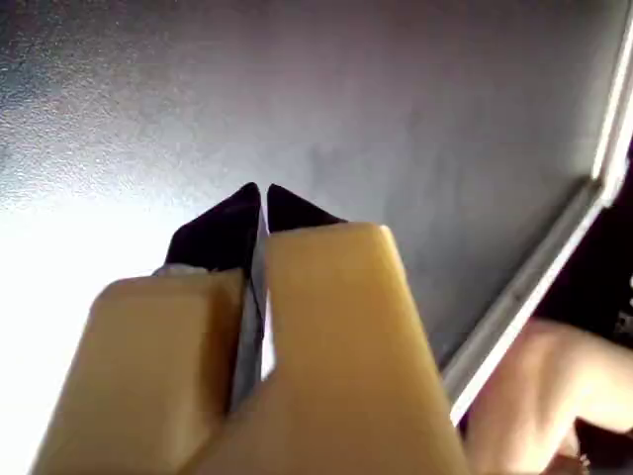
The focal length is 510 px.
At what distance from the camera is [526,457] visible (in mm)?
518
